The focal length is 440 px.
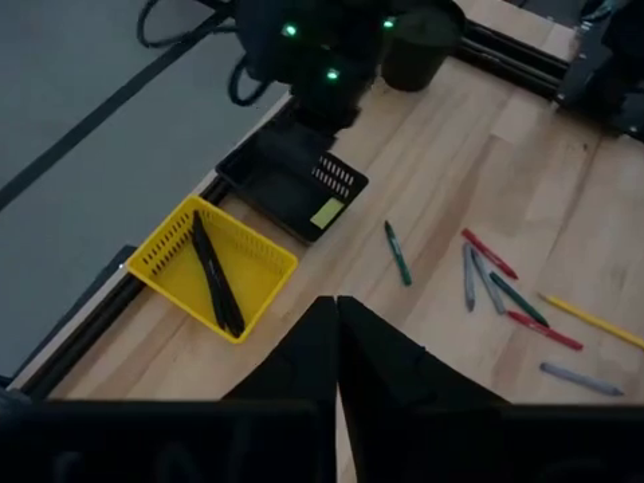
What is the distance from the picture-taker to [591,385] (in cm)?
48.5

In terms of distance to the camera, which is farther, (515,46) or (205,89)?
(205,89)

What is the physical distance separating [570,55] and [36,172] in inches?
63.25

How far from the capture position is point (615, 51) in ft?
1.957

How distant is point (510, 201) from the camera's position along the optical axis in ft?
1.945

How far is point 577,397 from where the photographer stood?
0.480 m

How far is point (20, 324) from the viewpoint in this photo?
1.237 metres

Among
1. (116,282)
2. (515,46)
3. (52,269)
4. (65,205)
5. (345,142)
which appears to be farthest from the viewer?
(65,205)

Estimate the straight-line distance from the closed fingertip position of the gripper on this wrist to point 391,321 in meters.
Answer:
0.405

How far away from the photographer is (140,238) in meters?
1.398

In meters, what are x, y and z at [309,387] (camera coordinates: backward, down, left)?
(-0.063, 0.021, 0.002)

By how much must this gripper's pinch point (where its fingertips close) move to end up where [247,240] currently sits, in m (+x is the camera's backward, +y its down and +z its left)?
(-0.382, -0.021, 0.090)

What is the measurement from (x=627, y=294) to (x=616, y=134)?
0.263 meters

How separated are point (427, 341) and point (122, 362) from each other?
1.099ft

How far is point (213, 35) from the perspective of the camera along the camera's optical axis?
1884 millimetres

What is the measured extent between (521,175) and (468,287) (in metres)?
0.200

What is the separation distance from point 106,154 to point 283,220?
129.2 cm

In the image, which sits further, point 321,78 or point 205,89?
point 205,89

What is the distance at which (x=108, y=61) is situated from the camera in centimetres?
175.8

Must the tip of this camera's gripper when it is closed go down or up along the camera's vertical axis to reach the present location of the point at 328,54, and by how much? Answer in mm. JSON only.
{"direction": "up", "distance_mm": 172}

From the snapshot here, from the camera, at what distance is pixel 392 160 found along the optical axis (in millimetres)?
608

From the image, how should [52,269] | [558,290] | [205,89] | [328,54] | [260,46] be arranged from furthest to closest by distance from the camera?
[205,89] → [52,269] → [558,290] → [328,54] → [260,46]

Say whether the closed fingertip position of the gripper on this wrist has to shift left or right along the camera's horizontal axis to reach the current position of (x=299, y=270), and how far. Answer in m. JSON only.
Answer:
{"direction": "left", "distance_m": 0.032}

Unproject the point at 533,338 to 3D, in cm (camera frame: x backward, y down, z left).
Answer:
(-50.6, 11.2, -24.2)

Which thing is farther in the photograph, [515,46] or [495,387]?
[515,46]

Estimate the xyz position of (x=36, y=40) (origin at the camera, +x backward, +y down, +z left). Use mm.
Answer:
(-1776, -851, 1209)

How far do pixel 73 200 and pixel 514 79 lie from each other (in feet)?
4.524
